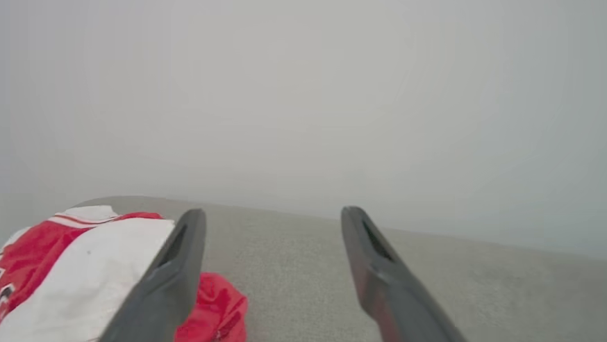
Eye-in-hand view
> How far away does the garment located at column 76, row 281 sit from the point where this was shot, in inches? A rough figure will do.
Depth: 9 in.
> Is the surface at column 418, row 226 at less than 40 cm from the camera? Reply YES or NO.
NO
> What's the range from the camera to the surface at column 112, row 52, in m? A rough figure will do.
0.50 m.
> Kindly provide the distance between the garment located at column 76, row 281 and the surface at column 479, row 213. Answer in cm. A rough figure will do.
They're about 55 cm apart.
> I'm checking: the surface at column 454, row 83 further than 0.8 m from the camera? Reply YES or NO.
NO
